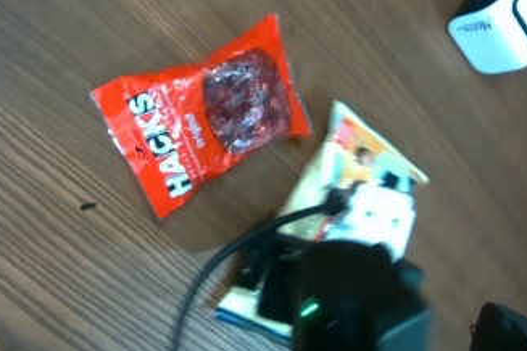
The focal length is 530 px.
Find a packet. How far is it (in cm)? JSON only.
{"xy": [195, 113], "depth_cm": 41.0}
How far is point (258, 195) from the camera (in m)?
0.480
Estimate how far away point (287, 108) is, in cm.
44.1
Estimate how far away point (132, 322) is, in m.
0.436
